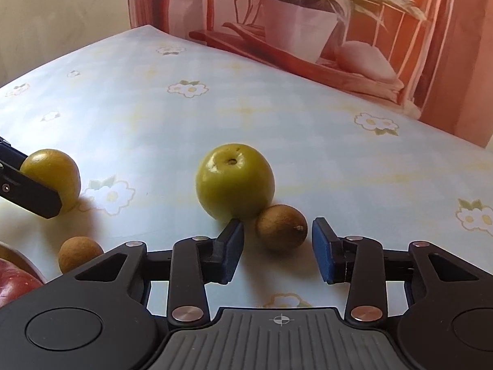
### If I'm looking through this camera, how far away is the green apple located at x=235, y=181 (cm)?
It's roughly 16 centimetres from the lens.

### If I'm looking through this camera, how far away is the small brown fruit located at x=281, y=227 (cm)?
It's roughly 16 centimetres from the lens.

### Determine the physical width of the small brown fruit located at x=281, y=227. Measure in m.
I'd estimate 0.03 metres.

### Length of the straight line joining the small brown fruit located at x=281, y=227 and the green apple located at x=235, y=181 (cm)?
About 3 centimetres.

